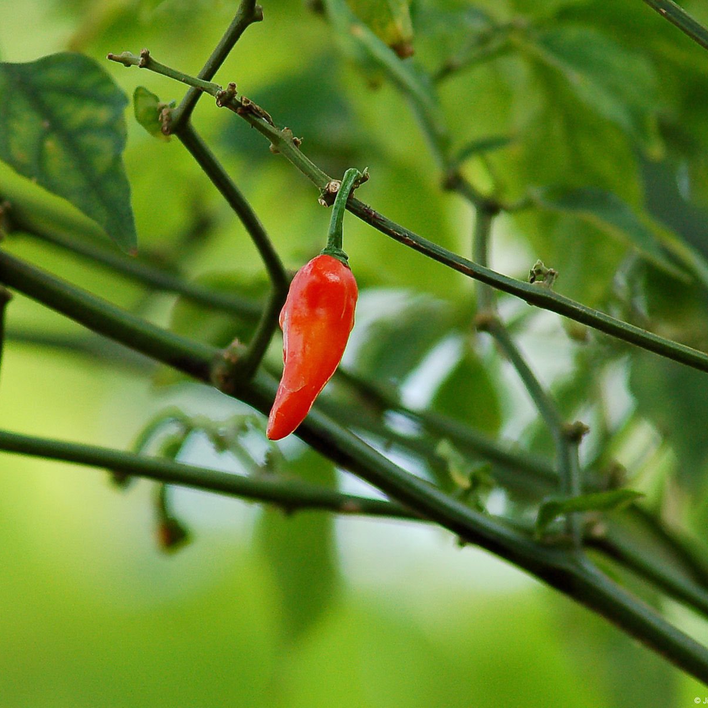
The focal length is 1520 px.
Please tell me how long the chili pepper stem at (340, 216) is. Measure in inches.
0.5 inches
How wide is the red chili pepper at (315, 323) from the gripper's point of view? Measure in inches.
0.4 inches
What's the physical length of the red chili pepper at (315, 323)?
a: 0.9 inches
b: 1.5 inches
b
